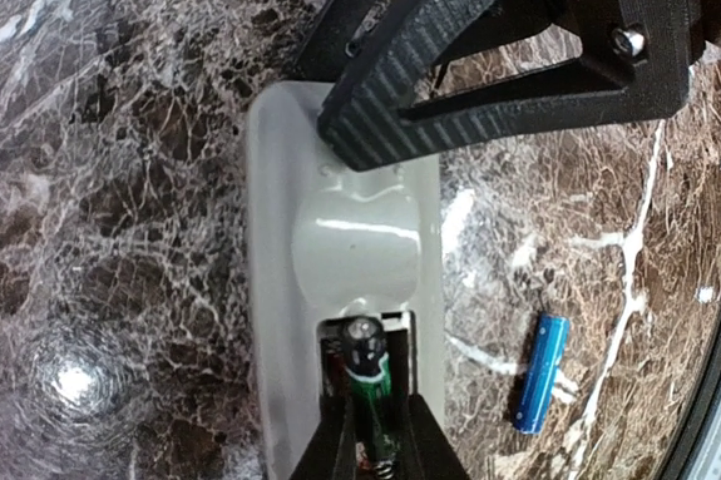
fingertips to the blue battery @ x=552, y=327 - 7.2 cm
